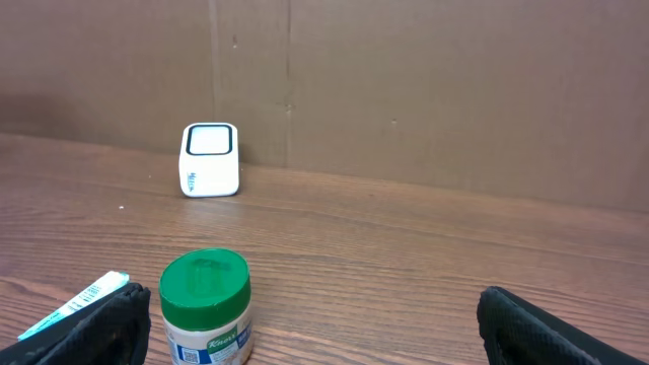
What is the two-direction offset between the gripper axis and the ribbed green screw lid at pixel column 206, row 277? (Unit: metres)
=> The alignment correction needed for the ribbed green screw lid at pixel column 206, row 277 in the gripper's own frame is 0.087 m left and 0.097 m down.
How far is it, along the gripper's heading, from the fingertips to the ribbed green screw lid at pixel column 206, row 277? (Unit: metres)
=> The approach-axis offset between the TCP and the ribbed green screw lid at pixel column 206, row 277 is 0.122 m.
